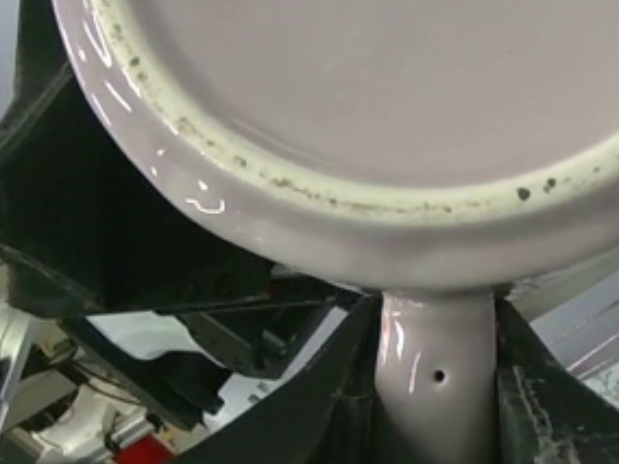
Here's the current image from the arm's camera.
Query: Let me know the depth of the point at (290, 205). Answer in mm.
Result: It's about 98 mm away.
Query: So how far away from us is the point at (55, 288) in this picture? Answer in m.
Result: Roughly 0.205 m from the viewpoint.
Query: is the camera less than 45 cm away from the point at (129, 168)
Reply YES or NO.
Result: YES
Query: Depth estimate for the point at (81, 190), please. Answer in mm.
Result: Approximately 200 mm.
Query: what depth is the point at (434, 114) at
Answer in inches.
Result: Close to 3.9 in.
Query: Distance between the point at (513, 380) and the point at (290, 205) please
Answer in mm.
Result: Approximately 36 mm.
